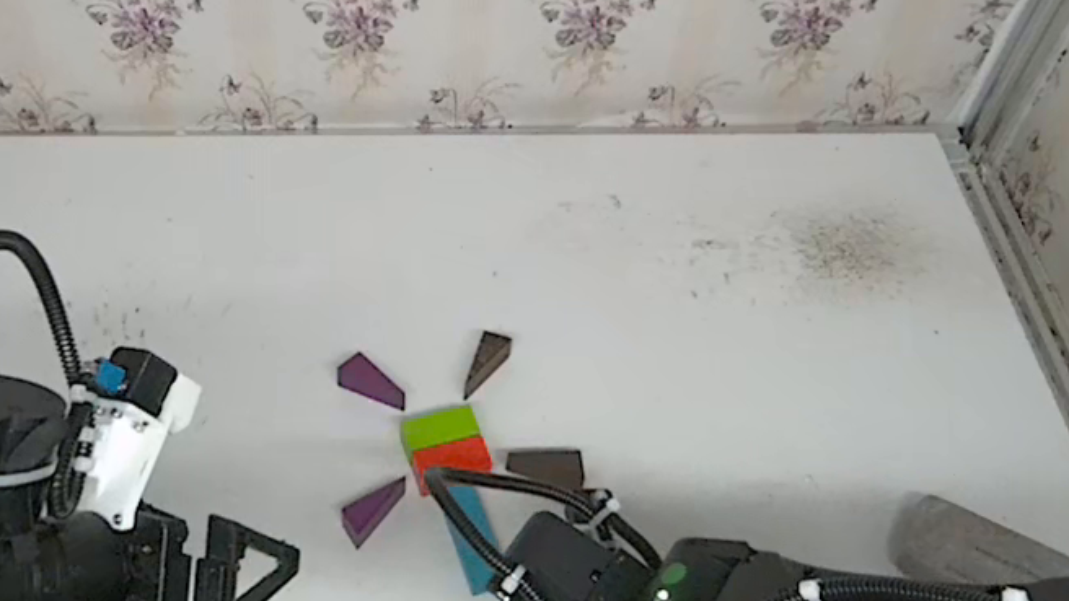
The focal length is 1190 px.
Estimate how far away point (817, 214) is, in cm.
116.1
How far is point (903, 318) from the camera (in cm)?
109.9
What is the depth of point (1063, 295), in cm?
116.0
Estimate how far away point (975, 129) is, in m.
1.25
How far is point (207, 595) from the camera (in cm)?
59.8
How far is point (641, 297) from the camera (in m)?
1.11
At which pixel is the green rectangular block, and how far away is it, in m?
(440, 427), 0.999 m
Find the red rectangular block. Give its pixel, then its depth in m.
(424, 430), 1.005 m
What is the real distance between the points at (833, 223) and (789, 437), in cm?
25.8
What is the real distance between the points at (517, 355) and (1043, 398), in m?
0.46
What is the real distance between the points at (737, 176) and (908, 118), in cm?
21.2
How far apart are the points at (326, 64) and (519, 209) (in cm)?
24.5
